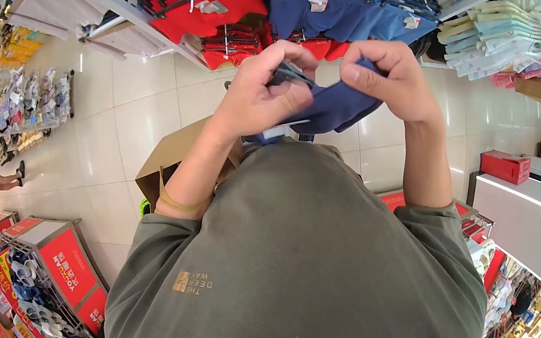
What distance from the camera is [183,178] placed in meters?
0.29

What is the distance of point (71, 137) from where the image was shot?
145.9 centimetres

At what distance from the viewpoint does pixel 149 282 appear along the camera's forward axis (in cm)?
18.7

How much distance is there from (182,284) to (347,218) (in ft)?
0.59

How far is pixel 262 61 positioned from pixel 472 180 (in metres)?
2.47

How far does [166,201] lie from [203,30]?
0.70 metres

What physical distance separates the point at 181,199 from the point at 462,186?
245.4 centimetres

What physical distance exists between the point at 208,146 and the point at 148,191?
0.24m

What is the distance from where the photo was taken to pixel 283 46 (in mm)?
191

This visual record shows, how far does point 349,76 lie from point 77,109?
2.28 meters

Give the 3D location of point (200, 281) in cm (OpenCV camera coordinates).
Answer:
(-6.4, 10.2, 17.2)

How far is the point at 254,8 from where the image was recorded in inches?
24.44

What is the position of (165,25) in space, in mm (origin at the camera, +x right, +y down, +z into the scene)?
(-345, -460, 534)

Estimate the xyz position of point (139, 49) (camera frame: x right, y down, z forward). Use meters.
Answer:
(-0.585, -0.516, 0.729)

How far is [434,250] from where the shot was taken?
19.0 centimetres

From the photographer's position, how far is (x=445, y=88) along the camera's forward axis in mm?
1309

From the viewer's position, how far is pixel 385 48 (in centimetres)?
15.8

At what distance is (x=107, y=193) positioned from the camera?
1.60m
